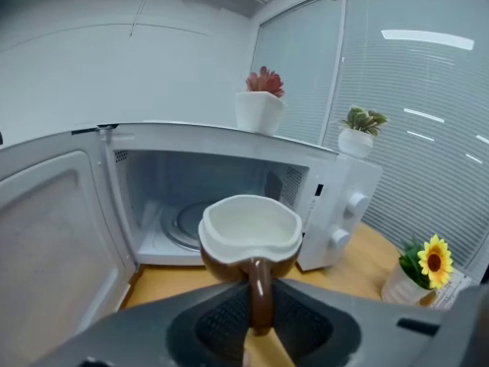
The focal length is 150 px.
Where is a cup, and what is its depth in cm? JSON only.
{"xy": [250, 236], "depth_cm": 15.6}
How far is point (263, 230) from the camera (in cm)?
15.6
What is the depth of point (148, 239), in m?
0.241
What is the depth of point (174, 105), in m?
1.307
